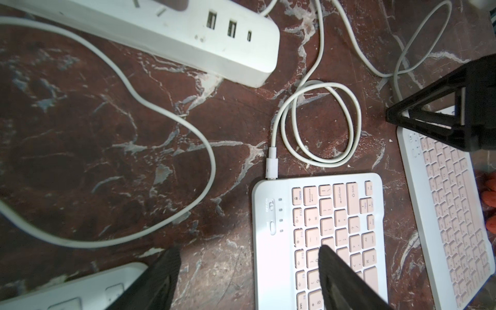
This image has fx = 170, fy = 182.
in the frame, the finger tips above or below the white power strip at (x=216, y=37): below
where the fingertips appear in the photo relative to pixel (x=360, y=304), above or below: above
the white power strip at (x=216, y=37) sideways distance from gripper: left 0.8 inches
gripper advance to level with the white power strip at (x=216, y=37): 2.9 inches
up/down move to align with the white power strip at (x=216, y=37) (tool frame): up 4.0 inches
